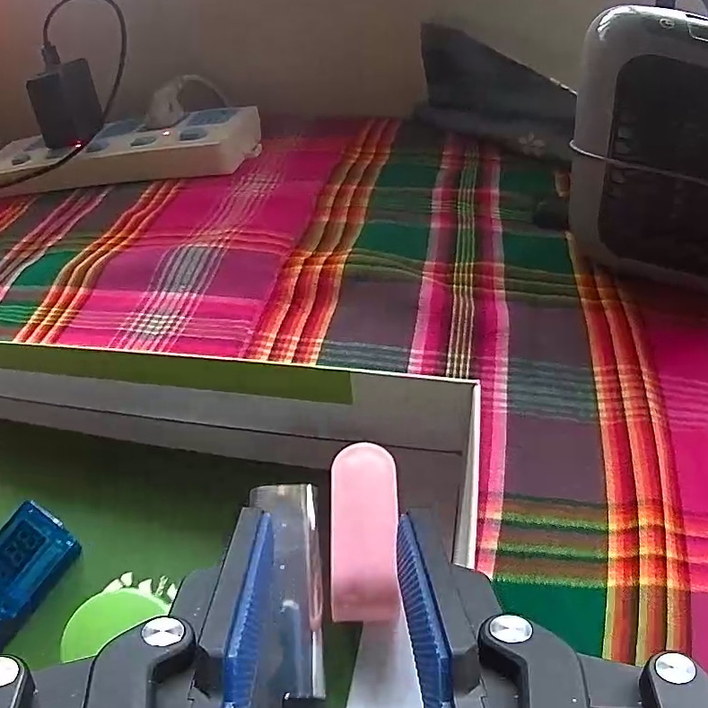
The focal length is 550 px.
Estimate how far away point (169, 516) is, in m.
0.17
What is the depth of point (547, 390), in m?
0.20
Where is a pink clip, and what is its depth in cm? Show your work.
Position in the image: (363, 535)
Opposite edges: (364, 442), (364, 623)
Size in the image = 623 - 442 = 181 px
Real size ~ 4.9 cm
Depth = focal length * real size / size in the image = 550 * 4.9 / 181 = 14.9 cm
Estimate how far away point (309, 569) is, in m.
0.15
